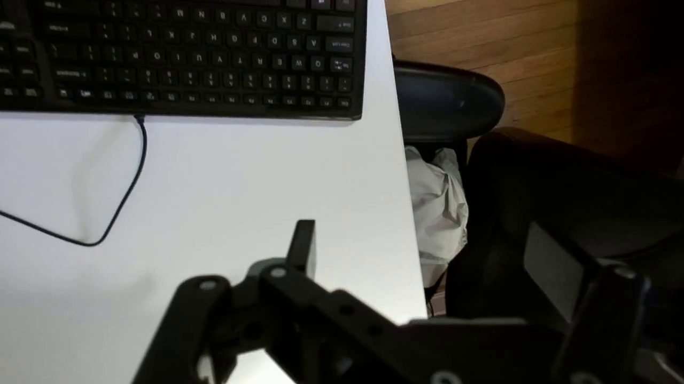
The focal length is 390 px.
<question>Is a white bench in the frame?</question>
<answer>yes</answer>
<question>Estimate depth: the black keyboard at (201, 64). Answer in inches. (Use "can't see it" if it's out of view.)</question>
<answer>~14.9 in</answer>
